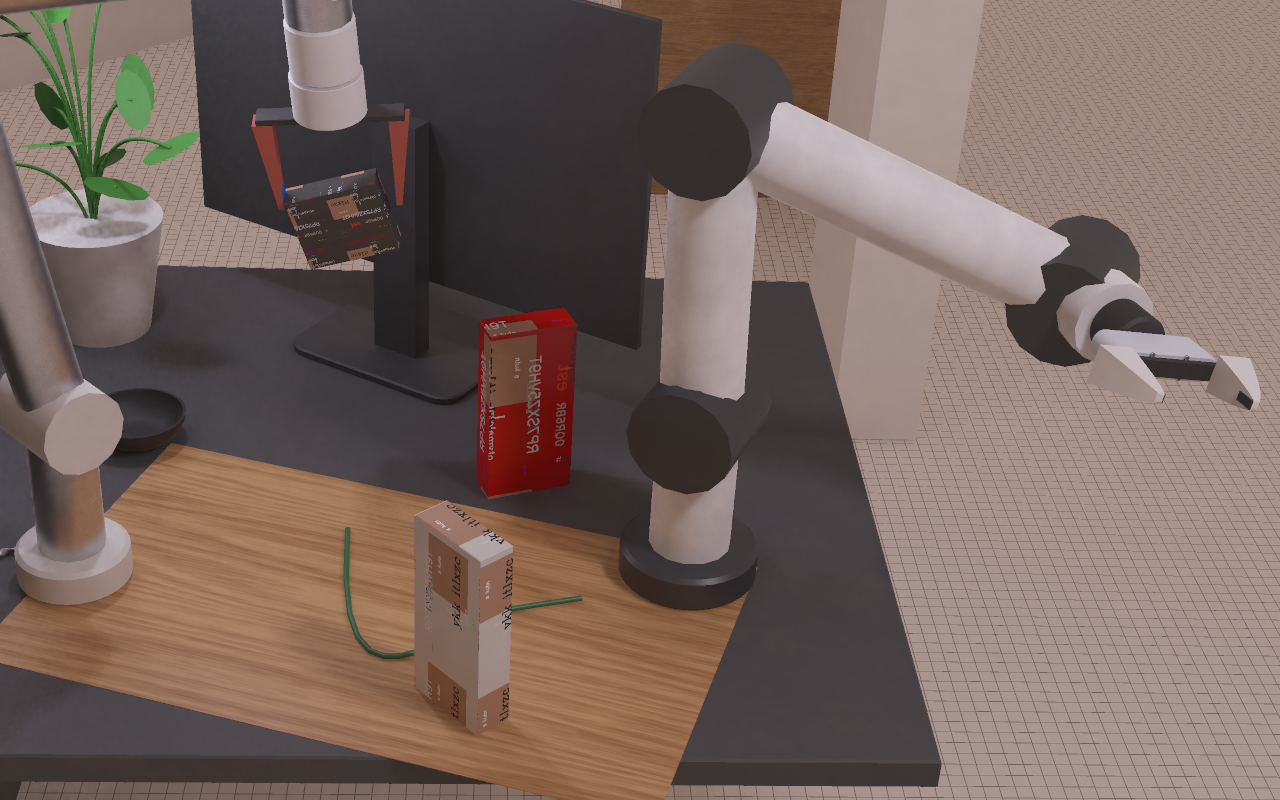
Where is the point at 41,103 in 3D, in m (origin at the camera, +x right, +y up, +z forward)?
(-0.630, 0.312, 2.030)

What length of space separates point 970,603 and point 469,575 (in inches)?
61.83

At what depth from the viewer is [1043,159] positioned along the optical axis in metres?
4.423

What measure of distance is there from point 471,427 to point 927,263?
1.886 feet

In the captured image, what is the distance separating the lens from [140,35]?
465.6cm

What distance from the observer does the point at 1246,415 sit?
137.12 inches

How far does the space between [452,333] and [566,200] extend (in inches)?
11.22

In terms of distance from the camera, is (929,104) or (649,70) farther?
(929,104)

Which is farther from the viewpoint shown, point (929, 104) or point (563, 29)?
point (929, 104)

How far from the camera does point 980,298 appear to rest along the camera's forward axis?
381.4cm

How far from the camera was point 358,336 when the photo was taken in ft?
7.016

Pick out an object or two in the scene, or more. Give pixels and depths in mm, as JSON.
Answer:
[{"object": "box", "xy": [342, 218], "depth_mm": 1804}, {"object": "bowl", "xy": [148, 417], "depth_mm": 1976}]

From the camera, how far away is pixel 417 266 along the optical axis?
2049mm

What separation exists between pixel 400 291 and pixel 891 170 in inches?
26.20

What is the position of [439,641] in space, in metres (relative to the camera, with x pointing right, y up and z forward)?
(-0.165, -0.199, 1.592)

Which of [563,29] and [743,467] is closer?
[563,29]

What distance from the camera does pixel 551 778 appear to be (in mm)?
1560

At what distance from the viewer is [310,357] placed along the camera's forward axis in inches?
82.91
